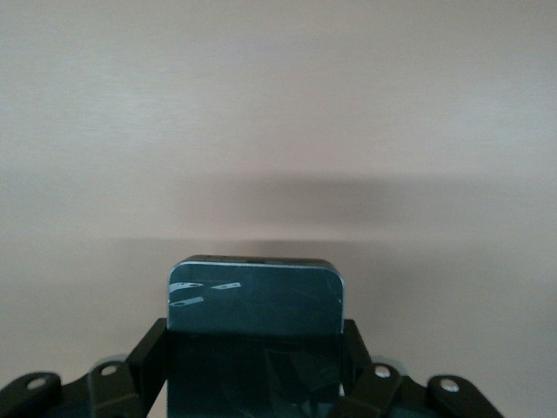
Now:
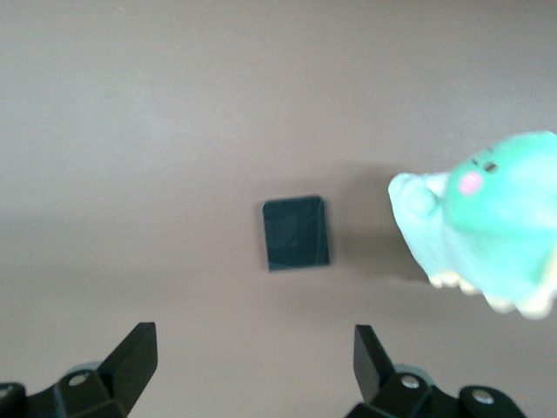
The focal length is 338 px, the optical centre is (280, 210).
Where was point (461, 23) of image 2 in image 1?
out of view
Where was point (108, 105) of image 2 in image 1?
[247, 166]
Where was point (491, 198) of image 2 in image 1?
out of view
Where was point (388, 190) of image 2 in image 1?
out of view
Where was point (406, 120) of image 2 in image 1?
out of view
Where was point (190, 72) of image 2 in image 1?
[397, 106]
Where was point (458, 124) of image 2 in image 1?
out of view
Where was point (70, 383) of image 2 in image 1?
on the gripper
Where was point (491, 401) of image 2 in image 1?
on the gripper
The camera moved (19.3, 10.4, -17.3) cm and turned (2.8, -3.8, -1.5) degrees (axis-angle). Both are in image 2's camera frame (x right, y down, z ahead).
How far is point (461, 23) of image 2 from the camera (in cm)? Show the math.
Match in image 1: out of view, so can't triangulate
Depth ≈ 37.6 cm
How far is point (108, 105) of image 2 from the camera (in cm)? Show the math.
Match in image 1: (247, 166)
Lens distortion: small
Corrected for the turn = (247, 166) rotated by (-2.8, 3.8, 1.5) degrees = (271, 182)
Disparity in x = 271 - 108 = 163 px
Pixels from centre = 271 - 280 = -9 px
Depth = (focal length × move right - pixels from centre × move ahead) / disparity = (338 × 19.3 - (-9) × (-17.3)) / 163 = (6523.4 - 155.7) / 163 = 6367.7 / 163 = 39.1 cm
